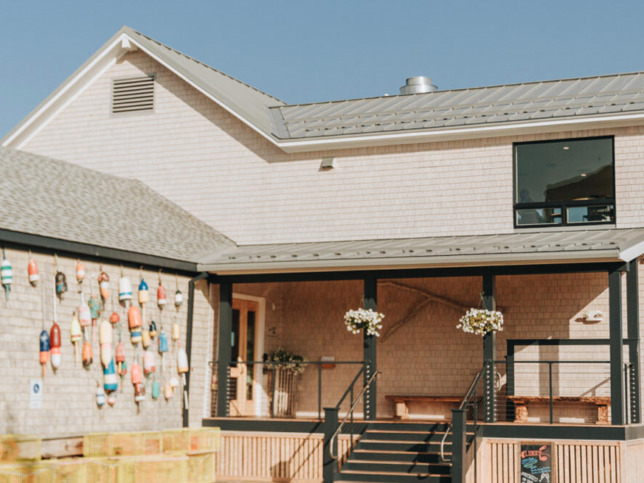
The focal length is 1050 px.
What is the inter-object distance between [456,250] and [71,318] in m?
6.33

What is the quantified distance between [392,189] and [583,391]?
5340 mm

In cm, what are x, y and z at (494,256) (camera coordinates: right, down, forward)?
(282, 25, 1704)

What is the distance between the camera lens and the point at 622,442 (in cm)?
1607

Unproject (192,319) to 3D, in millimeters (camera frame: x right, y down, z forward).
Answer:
(-2341, 1410, 19025)

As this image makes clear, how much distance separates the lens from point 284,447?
18.5m

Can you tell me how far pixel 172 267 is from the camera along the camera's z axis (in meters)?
18.5

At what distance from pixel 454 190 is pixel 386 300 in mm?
2678

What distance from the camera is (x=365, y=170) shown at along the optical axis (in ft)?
69.1

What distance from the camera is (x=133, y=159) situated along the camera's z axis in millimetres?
22954

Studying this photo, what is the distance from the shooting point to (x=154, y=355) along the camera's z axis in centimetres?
1810

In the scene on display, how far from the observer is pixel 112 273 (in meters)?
17.2

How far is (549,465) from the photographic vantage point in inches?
586

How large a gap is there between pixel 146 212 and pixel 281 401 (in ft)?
15.7

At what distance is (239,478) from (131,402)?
2.57 m

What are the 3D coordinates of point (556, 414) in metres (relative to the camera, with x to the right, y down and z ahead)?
(4.25, 3.12, 18.94)

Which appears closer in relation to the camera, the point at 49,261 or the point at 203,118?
the point at 49,261

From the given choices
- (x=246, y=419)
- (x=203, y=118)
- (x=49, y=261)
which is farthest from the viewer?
(x=203, y=118)

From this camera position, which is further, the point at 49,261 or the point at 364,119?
the point at 364,119

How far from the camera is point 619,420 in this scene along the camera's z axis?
53.5 ft

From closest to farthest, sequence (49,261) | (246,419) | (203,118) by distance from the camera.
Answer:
(49,261), (246,419), (203,118)

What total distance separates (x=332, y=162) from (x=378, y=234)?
1.85 meters

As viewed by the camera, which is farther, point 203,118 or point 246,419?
point 203,118
